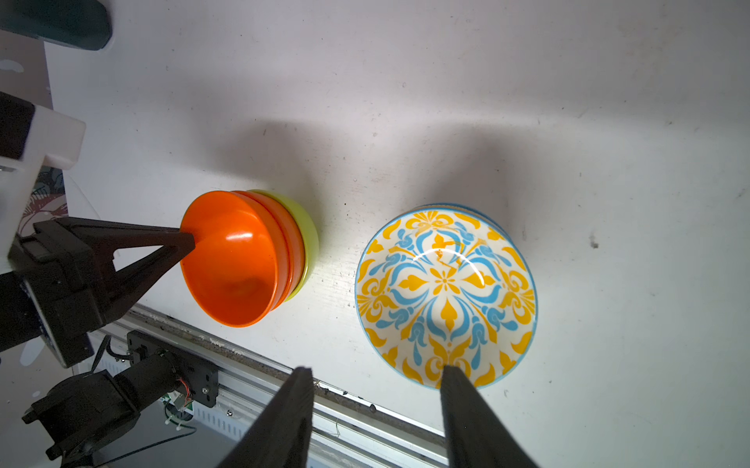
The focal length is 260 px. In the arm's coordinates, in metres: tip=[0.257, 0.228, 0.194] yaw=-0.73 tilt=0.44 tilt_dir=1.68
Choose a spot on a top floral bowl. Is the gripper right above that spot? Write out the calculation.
Top floral bowl: pixel (446, 283)
Where the gripper would land: (430, 268)
Offset right in the picture ~ 0.014 m
Offset up in the picture ~ -0.011 m
Picture right, in the arm's axes = (cos(yaw), sin(yaw)) = (cos(-0.73), sin(-0.73)) = (0.745, -0.667)
Picture up, in the arm's axes = (-sin(yaw), cos(yaw)) = (0.667, 0.745)
Move = offset right * picture right + offset up * picture up = 0.014 * (0.745, -0.667) + (-0.011) * (0.667, 0.745) = (0.003, -0.018) m
Goal = tip + move = (0.257, 0.228) + (0.003, -0.018) = (0.260, 0.210) m
Length of the move = sqrt(0.003**2 + (-0.018)**2) = 0.018 m
Lined up (within 0.02 m)? 0.018 < 0.02, so yes
